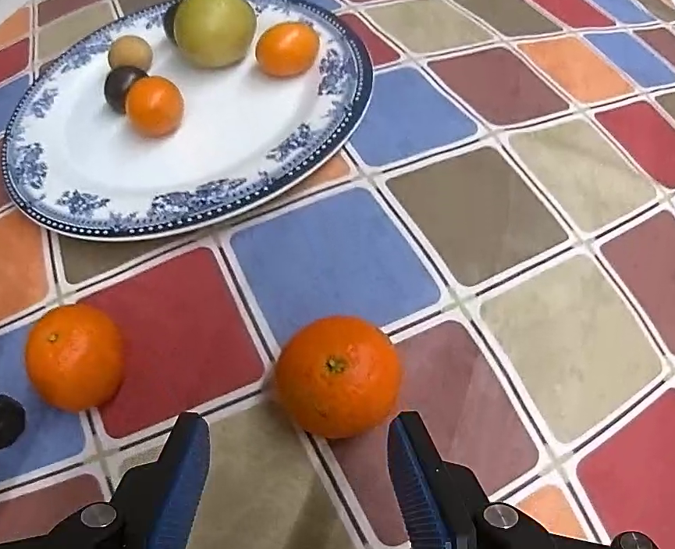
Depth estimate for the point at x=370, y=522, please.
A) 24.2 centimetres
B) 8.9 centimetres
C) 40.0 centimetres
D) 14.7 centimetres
D
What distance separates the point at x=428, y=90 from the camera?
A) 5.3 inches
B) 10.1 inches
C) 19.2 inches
B
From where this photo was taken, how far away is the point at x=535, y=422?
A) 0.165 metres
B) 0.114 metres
A
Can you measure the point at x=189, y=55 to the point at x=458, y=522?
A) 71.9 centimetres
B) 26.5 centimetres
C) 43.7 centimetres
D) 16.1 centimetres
B
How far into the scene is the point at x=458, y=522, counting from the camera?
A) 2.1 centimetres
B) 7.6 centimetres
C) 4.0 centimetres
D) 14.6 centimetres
B
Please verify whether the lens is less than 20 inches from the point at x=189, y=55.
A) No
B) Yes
B
